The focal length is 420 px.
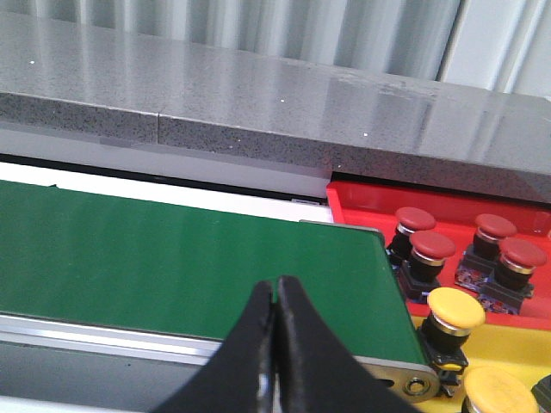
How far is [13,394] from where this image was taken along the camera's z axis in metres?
0.272

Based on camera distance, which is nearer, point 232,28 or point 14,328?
point 14,328

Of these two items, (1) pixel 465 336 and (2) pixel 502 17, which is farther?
(2) pixel 502 17

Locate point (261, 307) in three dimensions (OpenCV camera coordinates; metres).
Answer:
(-0.003, 0.025, 0.095)

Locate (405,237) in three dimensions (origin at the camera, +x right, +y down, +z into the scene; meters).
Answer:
(0.127, 0.039, 0.407)

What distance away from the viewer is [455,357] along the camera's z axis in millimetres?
300

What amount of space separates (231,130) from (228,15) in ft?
2.127

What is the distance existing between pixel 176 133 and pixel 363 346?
35.2 cm

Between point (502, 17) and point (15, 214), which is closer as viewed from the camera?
point (15, 214)

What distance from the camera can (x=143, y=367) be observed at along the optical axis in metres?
0.255

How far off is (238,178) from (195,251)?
25.1cm

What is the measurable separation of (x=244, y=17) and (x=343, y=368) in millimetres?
1087

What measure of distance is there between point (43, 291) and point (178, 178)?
1.030 ft

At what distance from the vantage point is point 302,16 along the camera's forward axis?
3.439ft

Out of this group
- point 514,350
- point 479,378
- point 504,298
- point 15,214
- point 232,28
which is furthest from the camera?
point 232,28

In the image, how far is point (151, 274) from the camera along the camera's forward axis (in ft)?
0.947

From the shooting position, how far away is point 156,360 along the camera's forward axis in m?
0.250

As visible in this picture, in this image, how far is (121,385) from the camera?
0.867 ft

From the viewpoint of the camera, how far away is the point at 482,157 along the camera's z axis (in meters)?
0.549

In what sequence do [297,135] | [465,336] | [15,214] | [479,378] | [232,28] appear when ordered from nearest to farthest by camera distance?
[479,378], [465,336], [15,214], [297,135], [232,28]

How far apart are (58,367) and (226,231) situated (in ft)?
0.490

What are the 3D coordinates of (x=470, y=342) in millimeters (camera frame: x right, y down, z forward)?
(165, 122, 357)

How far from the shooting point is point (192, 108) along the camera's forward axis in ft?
1.804
